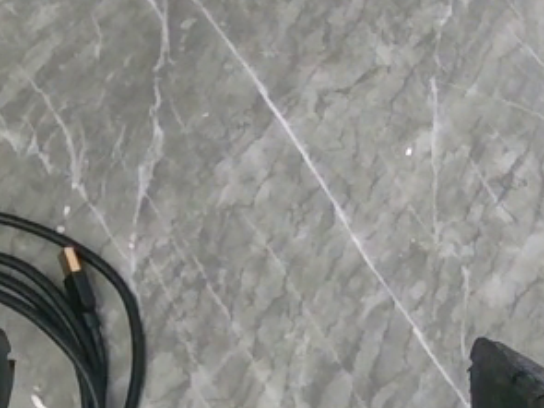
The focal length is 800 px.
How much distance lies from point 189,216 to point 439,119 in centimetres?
14.2

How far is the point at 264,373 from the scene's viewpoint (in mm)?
367

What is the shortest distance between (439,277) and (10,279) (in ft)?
0.671

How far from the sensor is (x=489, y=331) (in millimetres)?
381

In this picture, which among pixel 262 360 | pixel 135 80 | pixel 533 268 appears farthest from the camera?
pixel 135 80

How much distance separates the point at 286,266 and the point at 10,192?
14.1cm

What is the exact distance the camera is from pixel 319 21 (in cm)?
44.1

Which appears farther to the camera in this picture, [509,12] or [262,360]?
[509,12]

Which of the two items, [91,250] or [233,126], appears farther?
[233,126]

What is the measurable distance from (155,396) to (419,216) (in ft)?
0.513

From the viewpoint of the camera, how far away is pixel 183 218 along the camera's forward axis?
39.4 centimetres

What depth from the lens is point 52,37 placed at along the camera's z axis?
42.8cm

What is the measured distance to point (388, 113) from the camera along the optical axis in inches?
16.63

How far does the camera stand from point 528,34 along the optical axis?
1.463 feet

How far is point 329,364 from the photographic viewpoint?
0.370 m

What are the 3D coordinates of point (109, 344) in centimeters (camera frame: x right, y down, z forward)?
(-7.6, 6.6, 36.8)

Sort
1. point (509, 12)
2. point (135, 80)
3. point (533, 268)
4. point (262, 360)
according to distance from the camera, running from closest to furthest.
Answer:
point (262, 360)
point (533, 268)
point (135, 80)
point (509, 12)

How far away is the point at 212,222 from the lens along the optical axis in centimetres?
39.4

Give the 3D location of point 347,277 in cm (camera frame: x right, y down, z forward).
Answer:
(3.7, 3.6, 38.7)

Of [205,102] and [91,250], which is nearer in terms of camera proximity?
[91,250]

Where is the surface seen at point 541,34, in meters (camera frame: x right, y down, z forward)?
(0.149, -0.093, 0.446)

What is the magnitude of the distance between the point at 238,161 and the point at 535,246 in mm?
155

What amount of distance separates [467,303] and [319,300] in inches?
2.84
